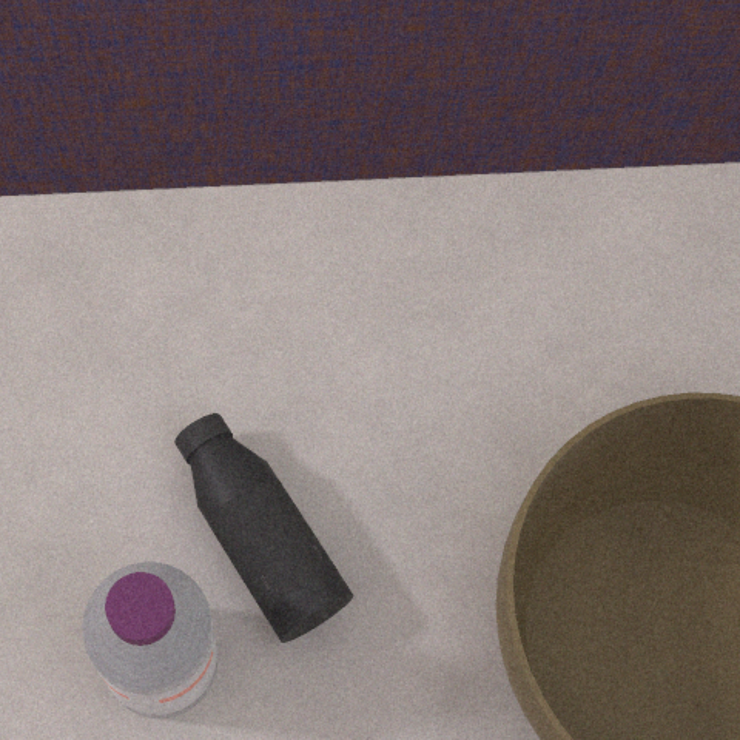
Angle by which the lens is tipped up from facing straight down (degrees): 24 deg
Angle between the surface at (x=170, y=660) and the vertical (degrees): 33 deg
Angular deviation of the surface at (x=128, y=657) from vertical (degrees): 33 deg
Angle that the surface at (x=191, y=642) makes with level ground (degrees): 57 deg
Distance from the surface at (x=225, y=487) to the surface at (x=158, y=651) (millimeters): 121 mm
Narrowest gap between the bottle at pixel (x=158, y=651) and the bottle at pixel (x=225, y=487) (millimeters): 27 mm
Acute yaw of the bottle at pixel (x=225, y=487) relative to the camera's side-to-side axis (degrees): 57 deg
